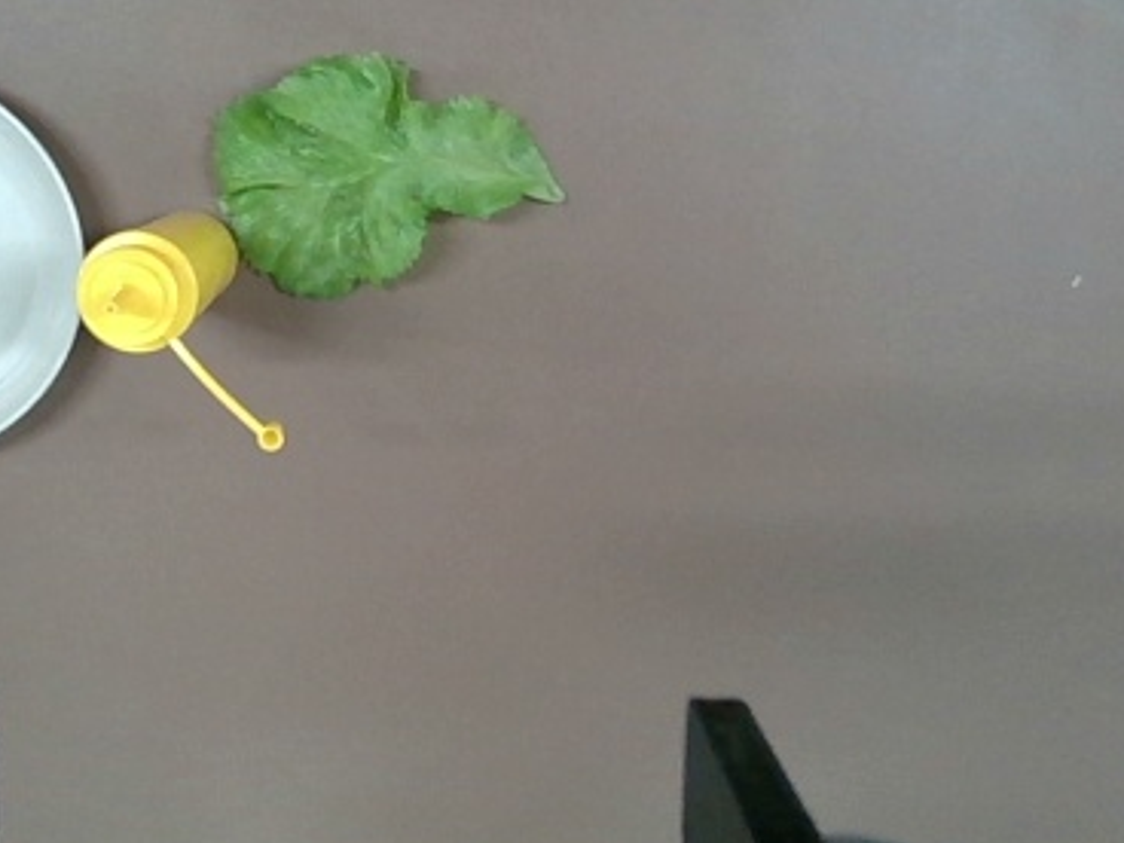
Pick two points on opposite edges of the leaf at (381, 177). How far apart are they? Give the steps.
Physical span: about 10.4 cm
Endpoints: (324, 59), (418, 254)
Span in pixels = sqrt((418 - 324)^2 + (254 - 59)^2) = 216 px
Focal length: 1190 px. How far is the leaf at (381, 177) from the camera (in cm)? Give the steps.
Distance from the camera = focal length * physical span / span in pixels = 1190 * 10.4 / 216 = 57.3 cm
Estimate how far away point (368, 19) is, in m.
0.585
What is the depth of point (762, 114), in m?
0.596
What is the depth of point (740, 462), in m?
0.623
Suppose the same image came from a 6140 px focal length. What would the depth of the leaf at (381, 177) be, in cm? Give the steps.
Distance from the camera = focal length * physical span / span in pixels = 6140 * 10.4 / 216 = 295.6 cm
